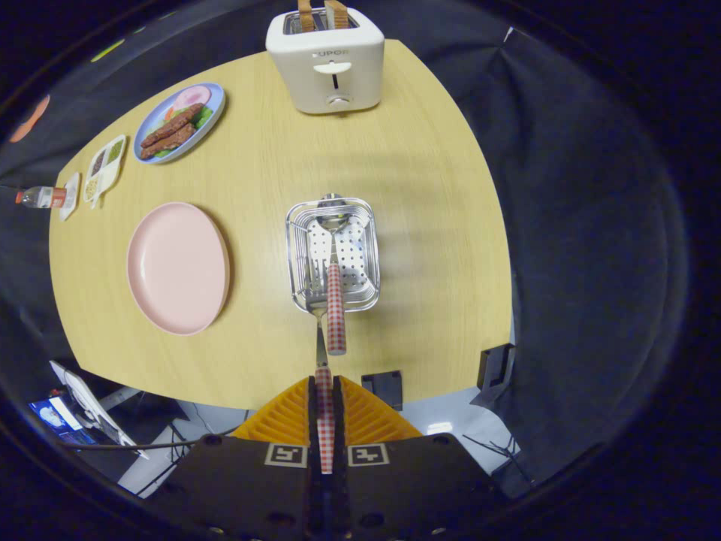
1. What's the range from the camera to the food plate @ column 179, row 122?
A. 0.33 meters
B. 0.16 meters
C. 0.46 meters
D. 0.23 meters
D. 0.23 meters
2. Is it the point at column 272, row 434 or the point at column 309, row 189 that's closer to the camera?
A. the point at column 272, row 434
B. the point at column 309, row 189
A. the point at column 272, row 434
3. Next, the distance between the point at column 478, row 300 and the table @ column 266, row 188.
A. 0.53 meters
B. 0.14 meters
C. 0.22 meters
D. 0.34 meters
D. 0.34 meters
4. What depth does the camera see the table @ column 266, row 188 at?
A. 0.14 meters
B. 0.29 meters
B. 0.29 meters
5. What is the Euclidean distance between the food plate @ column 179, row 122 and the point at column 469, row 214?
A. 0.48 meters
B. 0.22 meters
A. 0.48 meters
